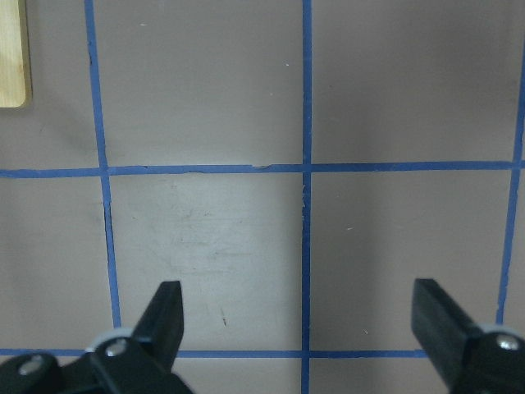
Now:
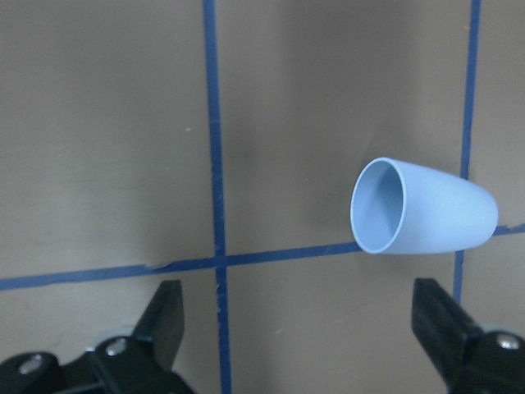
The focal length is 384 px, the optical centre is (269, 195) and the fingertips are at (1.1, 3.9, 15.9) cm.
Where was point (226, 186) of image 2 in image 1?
[314, 111]
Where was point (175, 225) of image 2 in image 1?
[274, 137]
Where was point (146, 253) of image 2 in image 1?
[252, 156]
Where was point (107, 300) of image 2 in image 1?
[223, 188]
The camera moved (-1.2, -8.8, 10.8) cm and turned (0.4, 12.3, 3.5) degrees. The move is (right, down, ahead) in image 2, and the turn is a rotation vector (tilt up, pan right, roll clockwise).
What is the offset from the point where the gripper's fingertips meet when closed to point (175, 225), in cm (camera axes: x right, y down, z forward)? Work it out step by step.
In image 1: (274, 137)
Lens distortion: small
Without the rotation = (274, 137) rotated by (-0.4, -12.3, -3.5) degrees = (187, 141)
Disparity in y = 141 - 225 = -84 px
Pixels from centre = 141 - 195 = -54 px
Depth = (focal length * move down - pixels from centre * move ahead) / disparity = (384 * (-8.8) - (-54) * 10.8) / (-84) = (-3379.2 - (-583.2)) / (-84) = -2796 / (-84) = 33.3 cm
Right of the camera = (x - centre x) * depth / focal length = (175 - 269) * 33.3 / 384 = -8.2 cm
Down from the camera = (y - centre y) * depth / focal length = (225 - 195) * 33.3 / 384 = 2.6 cm
Offset = (right, down, depth) - fingertips = (-8.2, 2.6, 33.3) - (1.1, 3.9, 15.9) = (-9.3, -1.3, 17.4) cm
Between the fingers? no
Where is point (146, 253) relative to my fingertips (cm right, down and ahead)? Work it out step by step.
In image 1: (252, 156)
Lens distortion: small
Without the rotation = (252, 156) rotated by (-0.4, -12.3, -3.5) degrees = (165, 161)
Disparity in y = 161 - 253 = -92 px
Pixels from centre = 161 - 195 = -34 px
Depth = (focal length * move down - pixels from centre * move ahead) / disparity = (384 * (-8.8) - (-34) * 10.8) / (-92) = (-3379.2 - (-367.2)) / (-92) = -3012 / (-92) = 32.7 cm
Right of the camera = (x - centre x) * depth / focal length = (146 - 269) * 32.7 / 384 = -10.5 cm
Down from the camera = (y - centre y) * depth / focal length = (253 - 195) * 32.7 / 384 = 4.9 cm
Offset = (right, down, depth) - fingertips = (-10.5, 4.9, 32.7) - (1.1, 3.9, 15.9) = (-11.6, 1.0, 16.8) cm
Between the fingers? no
